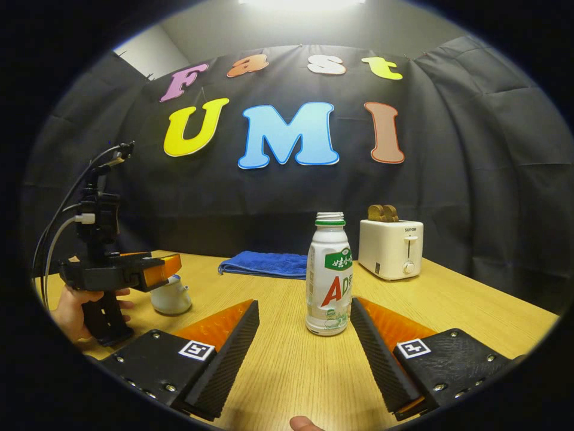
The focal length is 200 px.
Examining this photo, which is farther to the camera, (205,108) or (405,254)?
(205,108)

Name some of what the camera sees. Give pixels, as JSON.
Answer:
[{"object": "table", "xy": [458, 311]}]

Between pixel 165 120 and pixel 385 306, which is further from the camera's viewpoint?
pixel 165 120

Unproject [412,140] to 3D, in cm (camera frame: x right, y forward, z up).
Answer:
(49.2, 58.7, 34.6)

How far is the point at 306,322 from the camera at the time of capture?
243mm

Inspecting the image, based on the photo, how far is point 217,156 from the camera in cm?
65.1

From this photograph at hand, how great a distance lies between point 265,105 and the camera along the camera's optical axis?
63.7 cm

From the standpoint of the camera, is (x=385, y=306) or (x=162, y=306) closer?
(x=162, y=306)

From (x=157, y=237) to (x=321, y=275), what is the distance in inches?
31.26

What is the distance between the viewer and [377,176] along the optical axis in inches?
23.87

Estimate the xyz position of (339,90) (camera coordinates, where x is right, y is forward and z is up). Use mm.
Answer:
(206, 614, 601)

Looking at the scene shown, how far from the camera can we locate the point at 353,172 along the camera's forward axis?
0.607m

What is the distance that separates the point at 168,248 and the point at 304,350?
30.04 inches

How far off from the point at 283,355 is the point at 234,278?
0.317 meters

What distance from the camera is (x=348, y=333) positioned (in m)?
0.224

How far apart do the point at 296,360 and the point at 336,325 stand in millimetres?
82

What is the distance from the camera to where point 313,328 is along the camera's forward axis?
0.751 ft

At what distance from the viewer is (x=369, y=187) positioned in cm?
61.2
